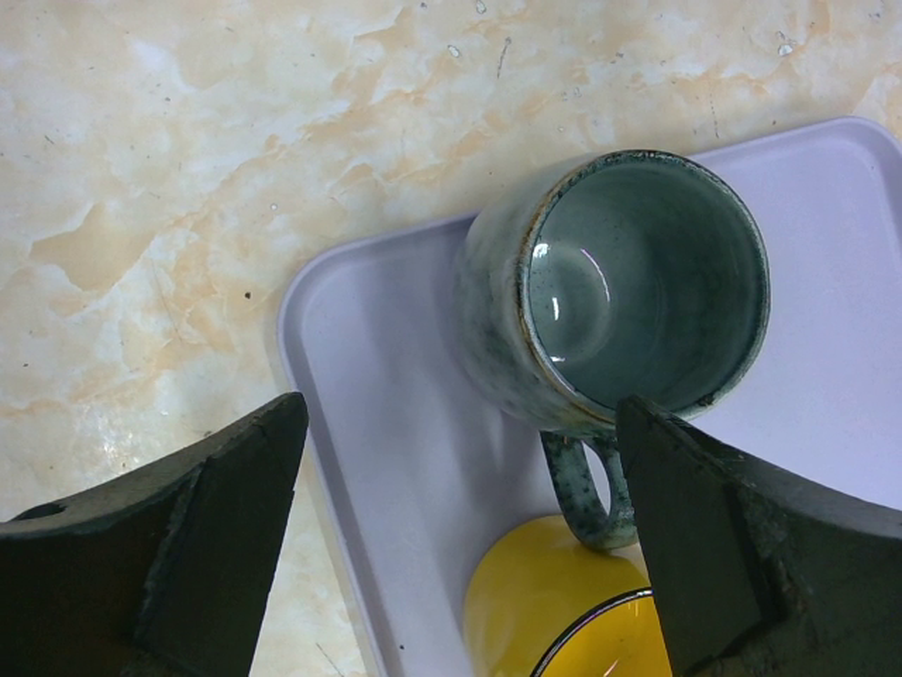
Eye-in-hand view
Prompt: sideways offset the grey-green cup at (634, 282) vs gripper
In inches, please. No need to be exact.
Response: Just about 3 in right.

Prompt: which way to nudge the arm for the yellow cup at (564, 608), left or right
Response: That's right.

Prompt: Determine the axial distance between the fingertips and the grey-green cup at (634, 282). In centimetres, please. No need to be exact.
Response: About 8 cm along the axis.

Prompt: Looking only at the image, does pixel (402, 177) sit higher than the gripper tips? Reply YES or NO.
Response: YES.

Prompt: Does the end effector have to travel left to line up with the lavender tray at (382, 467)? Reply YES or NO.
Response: YES

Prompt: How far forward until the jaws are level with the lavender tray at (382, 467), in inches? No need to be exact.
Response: 1 in from the fingertips.

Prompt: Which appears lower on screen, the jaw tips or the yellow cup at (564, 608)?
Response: In the picture, the yellow cup at (564, 608) appears lower than the jaw tips.

